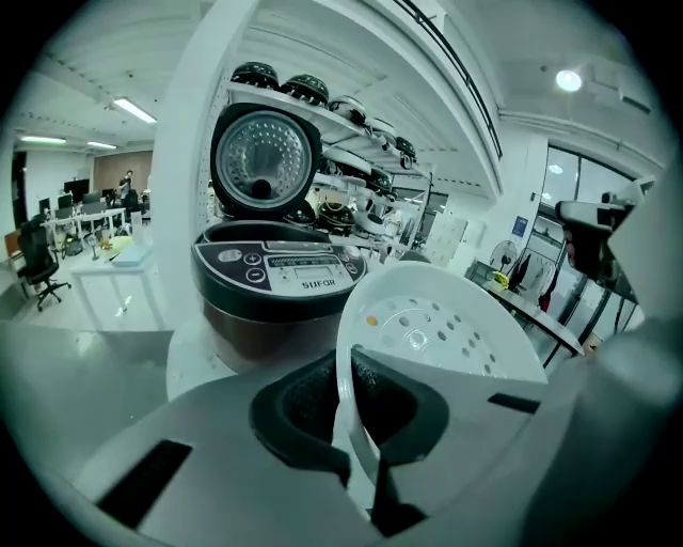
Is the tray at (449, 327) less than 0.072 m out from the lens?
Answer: no
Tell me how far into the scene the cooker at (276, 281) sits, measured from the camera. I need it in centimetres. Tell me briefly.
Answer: Seen from the camera, the cooker at (276, 281) lies at a depth of 13.7 cm.
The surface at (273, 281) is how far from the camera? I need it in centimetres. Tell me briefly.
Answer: From the viewpoint of this photo, the surface at (273, 281) is 13.6 cm away.
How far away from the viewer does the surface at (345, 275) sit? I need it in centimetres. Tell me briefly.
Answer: The depth of the surface at (345, 275) is 18.5 cm.
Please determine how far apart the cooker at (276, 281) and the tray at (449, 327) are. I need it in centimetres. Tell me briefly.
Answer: Measured in 3D, the distance from the cooker at (276, 281) to the tray at (449, 327) is 18.4 cm.
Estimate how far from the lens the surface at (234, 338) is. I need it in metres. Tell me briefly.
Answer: From the viewpoint of this photo, the surface at (234, 338) is 0.142 m away.
